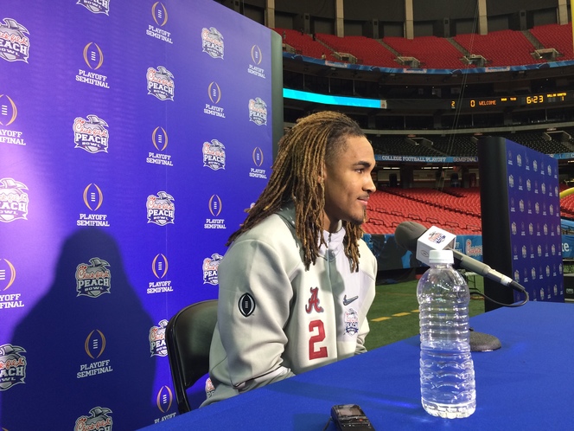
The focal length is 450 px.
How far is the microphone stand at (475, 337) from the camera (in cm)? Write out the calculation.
Edge pixels: (474, 273), (486, 351)
Actual span across the line of sight ≈ 21.8 cm
Span in the image = √((486 - 474)² + (351 - 273)²) = 79 px
Depth = focal length · actual span / span in the image = 450 · 21.8 / 79 = 124.2 cm
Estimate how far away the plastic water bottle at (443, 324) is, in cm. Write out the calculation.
Edge pixels: (439, 249), (449, 418)
Actual span across the line of sight ≈ 36.8 cm
Span in the image = √((449 - 439)² + (418 - 249)²) = 169 px
Depth = focal length · actual span / span in the image = 450 · 36.8 / 169 = 98.0 cm
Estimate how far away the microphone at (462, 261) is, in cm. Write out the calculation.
Edge pixels: (397, 243), (521, 285)
Actual span across the line of sight ≈ 32.9 cm
Span in the image = √((521 - 397)² + (285 - 243)²) = 131 px
Depth = focal length · actual span / span in the image = 450 · 32.9 / 131 = 113.0 cm
